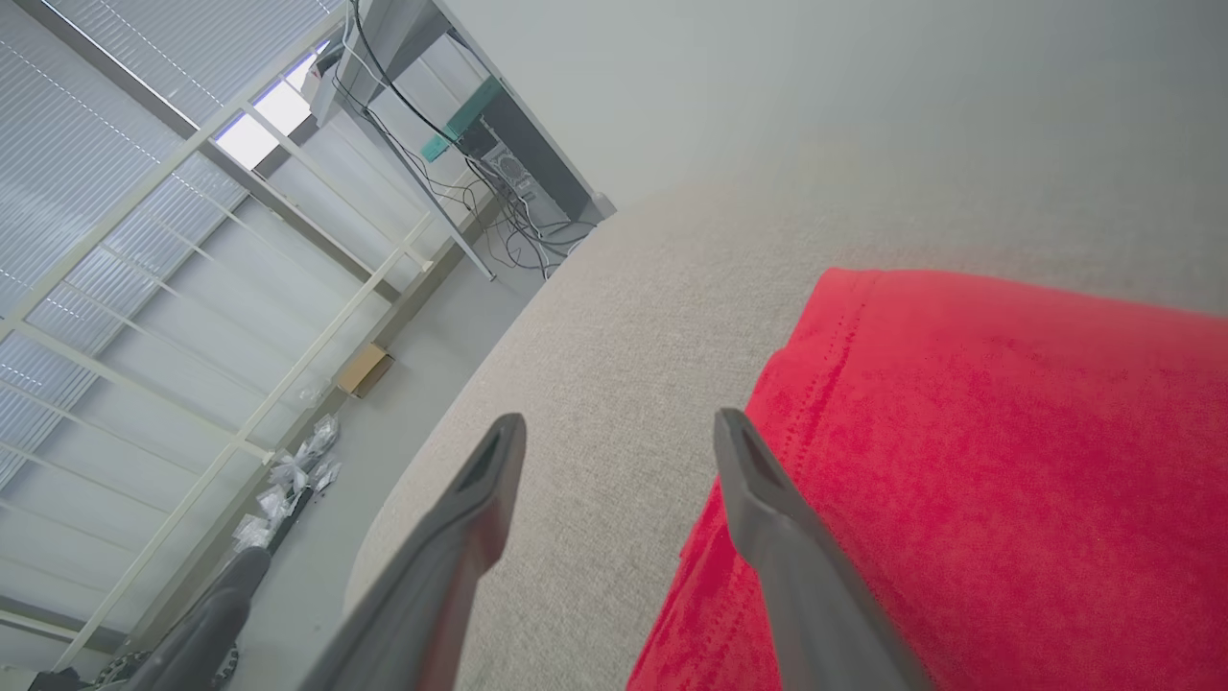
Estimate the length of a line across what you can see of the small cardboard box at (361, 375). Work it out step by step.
True size: about 20.1 cm
Edge pixels: (347, 393), (383, 349)
Size in pixels = sqrt((383 - 347)^2 + (393 - 349)^2) = 57 px
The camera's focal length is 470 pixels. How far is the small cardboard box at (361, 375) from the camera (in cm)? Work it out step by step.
Distance from the camera = focal length * true size / size in pixels = 470 * 20.1 / 57 = 165.7 cm
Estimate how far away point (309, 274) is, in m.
1.78
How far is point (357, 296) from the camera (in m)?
1.85
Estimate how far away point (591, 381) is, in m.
0.30
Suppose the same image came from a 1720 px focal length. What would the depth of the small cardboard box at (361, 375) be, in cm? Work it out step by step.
Distance from the camera = focal length * true size / size in pixels = 1720 * 20.1 / 57 = 606.5 cm
